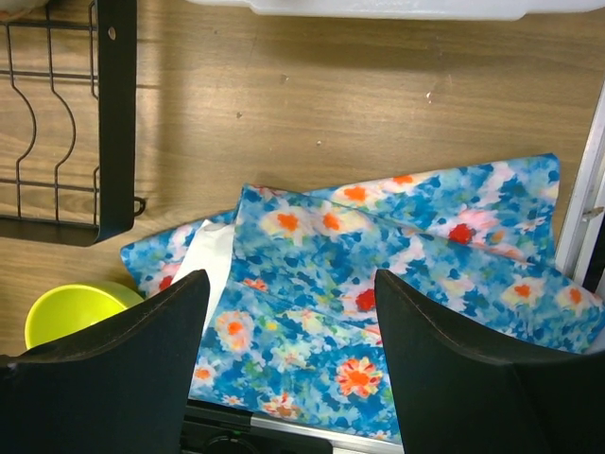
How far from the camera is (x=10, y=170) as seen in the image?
335 mm

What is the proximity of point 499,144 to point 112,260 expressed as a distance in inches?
14.14

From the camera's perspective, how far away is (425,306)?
100 millimetres

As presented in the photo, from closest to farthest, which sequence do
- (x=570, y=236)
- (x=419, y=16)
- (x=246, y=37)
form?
(x=419, y=16) → (x=246, y=37) → (x=570, y=236)

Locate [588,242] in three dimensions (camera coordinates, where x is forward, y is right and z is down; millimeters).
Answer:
(349, 269, 13)

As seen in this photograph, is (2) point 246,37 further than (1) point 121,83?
Yes

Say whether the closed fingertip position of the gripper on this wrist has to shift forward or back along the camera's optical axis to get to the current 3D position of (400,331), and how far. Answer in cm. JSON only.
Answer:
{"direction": "back", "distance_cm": 4.2}

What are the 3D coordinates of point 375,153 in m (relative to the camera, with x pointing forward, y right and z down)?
(0.307, 0.058, -0.062)

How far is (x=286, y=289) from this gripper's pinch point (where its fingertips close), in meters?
0.176

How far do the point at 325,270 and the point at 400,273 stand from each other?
6.7 centimetres

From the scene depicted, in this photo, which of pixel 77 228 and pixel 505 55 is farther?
pixel 77 228

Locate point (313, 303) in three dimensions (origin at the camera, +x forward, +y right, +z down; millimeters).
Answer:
(322, 7, 64)

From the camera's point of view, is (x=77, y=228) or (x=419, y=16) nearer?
(x=419, y=16)

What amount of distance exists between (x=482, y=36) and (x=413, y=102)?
69 mm

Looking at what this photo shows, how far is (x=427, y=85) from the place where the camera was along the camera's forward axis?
0.292 meters

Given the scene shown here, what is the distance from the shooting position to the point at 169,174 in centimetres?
33.0

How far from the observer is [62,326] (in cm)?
33.6

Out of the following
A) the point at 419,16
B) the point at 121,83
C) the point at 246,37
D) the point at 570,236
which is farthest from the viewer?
the point at 570,236

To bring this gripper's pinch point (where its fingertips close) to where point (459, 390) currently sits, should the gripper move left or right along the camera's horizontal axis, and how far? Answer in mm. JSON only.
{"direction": "right", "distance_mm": 34}

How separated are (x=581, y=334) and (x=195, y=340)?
0.362m

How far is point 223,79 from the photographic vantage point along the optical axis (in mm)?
308

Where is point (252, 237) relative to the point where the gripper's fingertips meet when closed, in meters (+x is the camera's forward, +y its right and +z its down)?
(0.148, -0.036, -0.013)

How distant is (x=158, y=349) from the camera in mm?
97

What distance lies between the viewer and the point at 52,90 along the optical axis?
30.9cm

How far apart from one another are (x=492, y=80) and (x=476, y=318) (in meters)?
0.193

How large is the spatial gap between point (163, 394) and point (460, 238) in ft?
0.895

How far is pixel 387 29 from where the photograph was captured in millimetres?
286
